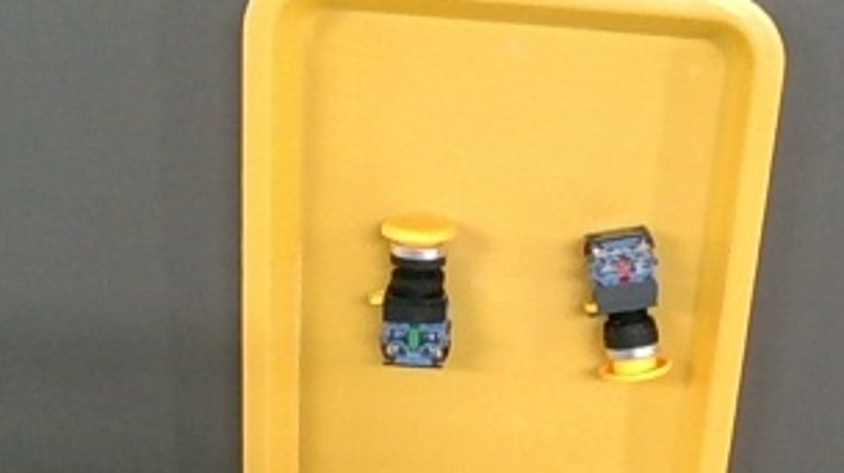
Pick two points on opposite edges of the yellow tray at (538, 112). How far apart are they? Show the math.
True size ~ 26.2 cm
Edge pixels: (245, 262), (747, 302)
Size in pixels = sqrt((747 - 245)**2 + (302 - 262)**2) = 504 px
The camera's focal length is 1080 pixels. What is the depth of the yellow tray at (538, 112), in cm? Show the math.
Depth = focal length * true size / size in pixels = 1080 * 26.2 / 504 = 56.1 cm
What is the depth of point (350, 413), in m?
0.611
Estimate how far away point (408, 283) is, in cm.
55.6
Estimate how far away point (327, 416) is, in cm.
61.2
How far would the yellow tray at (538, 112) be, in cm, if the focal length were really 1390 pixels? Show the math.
Depth = focal length * true size / size in pixels = 1390 * 26.2 / 504 = 72.3 cm
